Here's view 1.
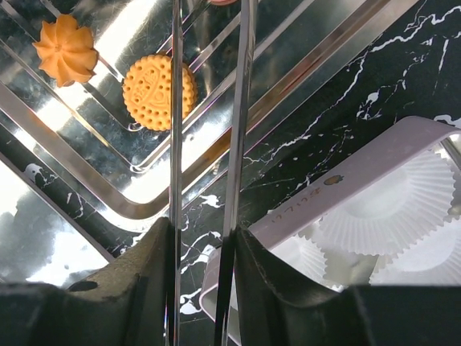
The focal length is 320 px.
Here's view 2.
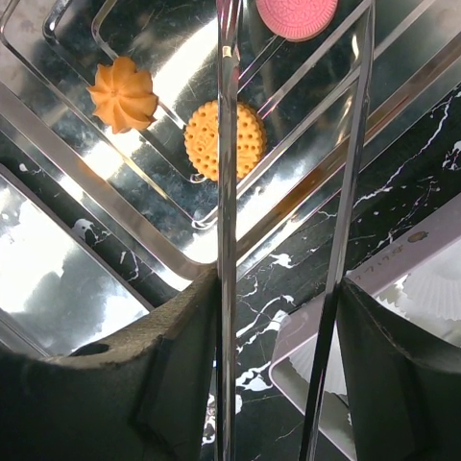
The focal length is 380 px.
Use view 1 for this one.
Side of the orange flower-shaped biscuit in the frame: left.
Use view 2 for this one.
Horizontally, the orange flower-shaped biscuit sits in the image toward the left.
